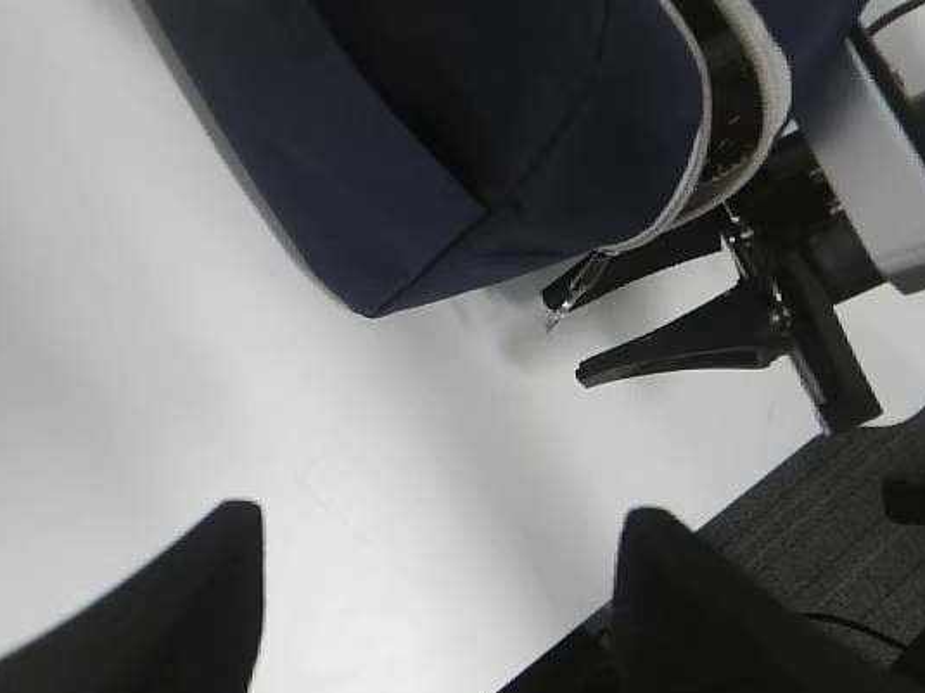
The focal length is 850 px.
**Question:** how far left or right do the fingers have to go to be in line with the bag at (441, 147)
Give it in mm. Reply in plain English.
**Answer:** That's 2 mm to the left.

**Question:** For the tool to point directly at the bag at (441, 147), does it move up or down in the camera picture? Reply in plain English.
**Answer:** Up, in the camera frame.

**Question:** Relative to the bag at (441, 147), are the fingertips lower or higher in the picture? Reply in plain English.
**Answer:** In the picture, the fingertips appear lower than the bag at (441, 147).

